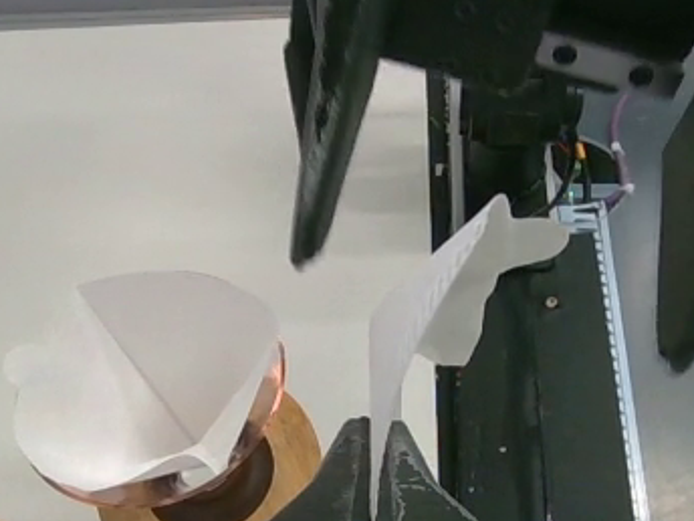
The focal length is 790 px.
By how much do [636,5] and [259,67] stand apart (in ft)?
2.140

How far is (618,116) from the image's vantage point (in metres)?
0.723

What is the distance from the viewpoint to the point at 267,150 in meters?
0.743

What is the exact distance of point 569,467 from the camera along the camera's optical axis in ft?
1.757

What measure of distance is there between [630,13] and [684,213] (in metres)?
0.059

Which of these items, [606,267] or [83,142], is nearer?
[606,267]

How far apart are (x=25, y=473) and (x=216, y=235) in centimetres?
24.5

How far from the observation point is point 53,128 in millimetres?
784

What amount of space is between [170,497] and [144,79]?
59.0cm

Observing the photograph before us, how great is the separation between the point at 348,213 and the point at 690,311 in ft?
1.807

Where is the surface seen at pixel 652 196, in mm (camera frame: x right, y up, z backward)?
(261, 54, -669)

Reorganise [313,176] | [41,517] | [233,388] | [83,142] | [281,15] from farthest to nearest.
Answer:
[281,15] → [83,142] → [41,517] → [233,388] → [313,176]

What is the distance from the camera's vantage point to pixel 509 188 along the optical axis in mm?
659

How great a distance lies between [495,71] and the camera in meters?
0.195

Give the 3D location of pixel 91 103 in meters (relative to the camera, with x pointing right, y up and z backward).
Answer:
(-0.249, 0.151, -0.801)

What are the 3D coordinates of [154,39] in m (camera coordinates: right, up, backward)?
(-0.198, 0.225, -0.848)

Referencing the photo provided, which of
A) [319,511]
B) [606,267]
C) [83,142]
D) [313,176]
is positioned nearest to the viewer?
[319,511]

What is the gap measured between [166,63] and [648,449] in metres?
0.589

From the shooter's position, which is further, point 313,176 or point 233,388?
point 233,388

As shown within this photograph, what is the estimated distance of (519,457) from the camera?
544mm

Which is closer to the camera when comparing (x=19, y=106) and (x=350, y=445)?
(x=350, y=445)

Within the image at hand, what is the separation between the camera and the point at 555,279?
62.6 cm

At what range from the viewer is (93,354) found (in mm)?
355
